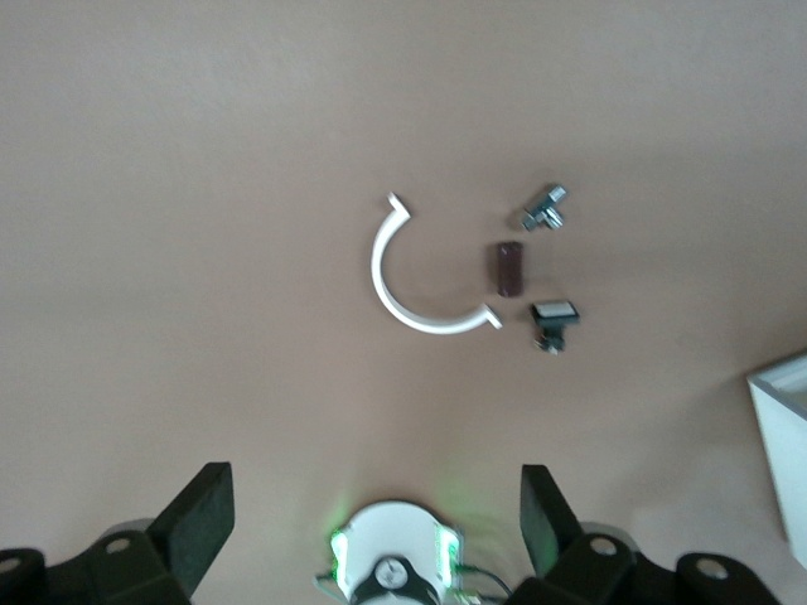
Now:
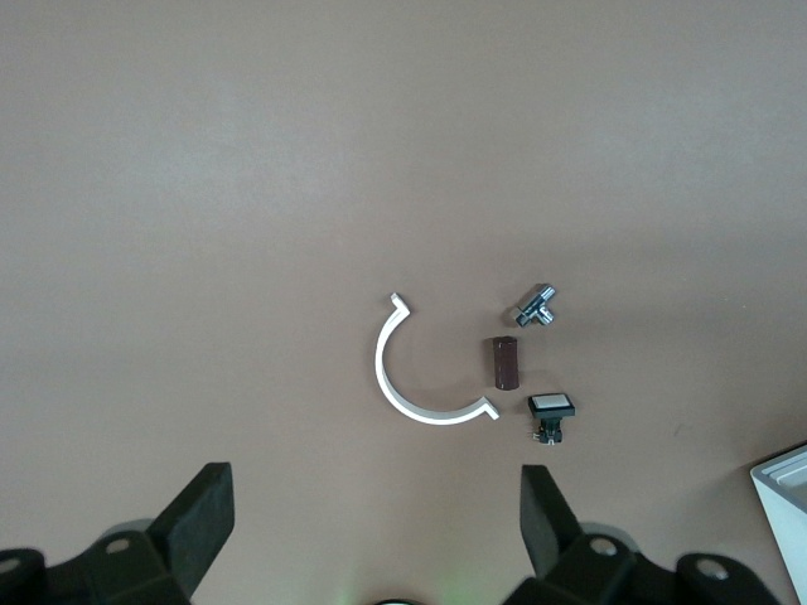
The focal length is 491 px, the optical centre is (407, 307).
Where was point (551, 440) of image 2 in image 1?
[553, 348]
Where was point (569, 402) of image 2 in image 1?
[573, 310]
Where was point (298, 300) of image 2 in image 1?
[288, 202]
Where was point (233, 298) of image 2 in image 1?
[219, 199]
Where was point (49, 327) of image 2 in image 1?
[21, 231]
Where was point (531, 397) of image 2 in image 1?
[534, 304]
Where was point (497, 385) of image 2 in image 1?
[500, 292]
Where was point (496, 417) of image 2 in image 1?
[498, 326]
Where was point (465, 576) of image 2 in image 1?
[462, 477]
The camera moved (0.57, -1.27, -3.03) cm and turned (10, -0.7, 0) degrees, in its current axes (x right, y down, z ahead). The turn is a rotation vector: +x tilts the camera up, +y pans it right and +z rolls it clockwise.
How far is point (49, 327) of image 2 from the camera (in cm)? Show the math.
Same point in image 1: (21, 231)
Lens distortion: small
With the camera's turn undone = (21, 231) rotated by (-10, 0.7, 0) degrees = (35, 318)
Parallax in x = 35 - 49 = -14 px
Pixels from centre = 35 - 407 = -372 px
Depth = (focal length × move right - pixels from centre × move ahead) / parallax = (491 × 0.57 - (-372) × (-3.03)) / (-14) = (279.87 - 1127.16) / (-14) = -847.29 / (-14) = 60.5 cm
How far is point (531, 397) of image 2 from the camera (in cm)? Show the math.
Same point in image 1: (534, 304)
Lens distortion: small
With the camera's turn undone = (534, 304) rotated by (-10, 0.7, 0) degrees = (542, 391)
Parallax in x = 542 - 531 = 11 px
Pixels from centre = 542 - 407 = 135 px
Depth = (focal length × move right - pixels from centre × move ahead) / parallax = (491 × 0.57 - 135 × (-3.03)) / 11 = (279.87 - (-409.05)) / 11 = 688.92 / 11 = 62.6 cm
